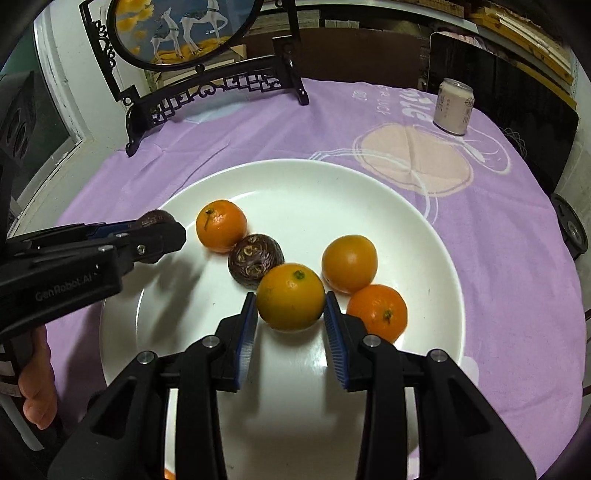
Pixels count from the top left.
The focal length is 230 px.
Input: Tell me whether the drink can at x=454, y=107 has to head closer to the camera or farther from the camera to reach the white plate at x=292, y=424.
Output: closer
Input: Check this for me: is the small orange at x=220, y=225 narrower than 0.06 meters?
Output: Yep.
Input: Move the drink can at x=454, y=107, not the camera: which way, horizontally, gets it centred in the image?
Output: left
